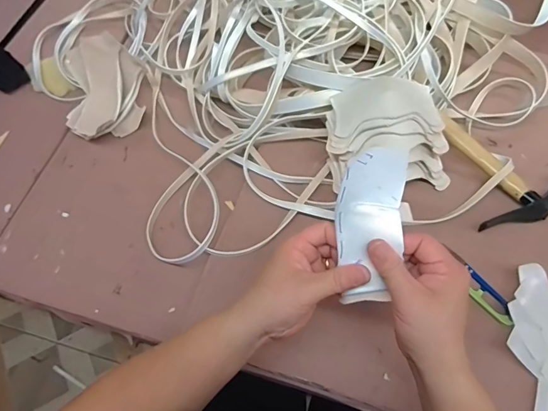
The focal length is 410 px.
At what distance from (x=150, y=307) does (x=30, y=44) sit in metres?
0.504

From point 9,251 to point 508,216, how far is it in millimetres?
631

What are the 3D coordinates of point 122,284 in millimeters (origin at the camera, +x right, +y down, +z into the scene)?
(-189, 99, 528)

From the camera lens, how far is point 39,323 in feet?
3.921

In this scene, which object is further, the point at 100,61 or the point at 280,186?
the point at 100,61

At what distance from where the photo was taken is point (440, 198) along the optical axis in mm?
514

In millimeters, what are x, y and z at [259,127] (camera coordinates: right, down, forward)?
(-19, -102, 541)

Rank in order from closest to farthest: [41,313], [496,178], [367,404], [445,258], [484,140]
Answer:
[445,258], [367,404], [496,178], [484,140], [41,313]

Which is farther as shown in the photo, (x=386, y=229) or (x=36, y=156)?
(x=36, y=156)

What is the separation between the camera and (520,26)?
572 millimetres

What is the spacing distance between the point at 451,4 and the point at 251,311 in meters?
0.543

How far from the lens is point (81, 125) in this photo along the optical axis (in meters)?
0.604

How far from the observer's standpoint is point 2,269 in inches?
21.60

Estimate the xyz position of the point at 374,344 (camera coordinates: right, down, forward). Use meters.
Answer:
(0.112, 0.154, 0.447)

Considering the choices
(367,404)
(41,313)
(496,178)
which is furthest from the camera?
(41,313)

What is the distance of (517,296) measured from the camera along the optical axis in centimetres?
42.7

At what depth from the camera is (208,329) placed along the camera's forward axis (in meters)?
0.357

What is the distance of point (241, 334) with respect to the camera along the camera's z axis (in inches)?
13.50

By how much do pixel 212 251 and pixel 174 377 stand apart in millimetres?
184

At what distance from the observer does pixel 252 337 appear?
34.6 centimetres

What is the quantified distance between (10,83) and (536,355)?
817 mm

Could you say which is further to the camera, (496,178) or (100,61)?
(100,61)

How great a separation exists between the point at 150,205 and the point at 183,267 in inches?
4.31
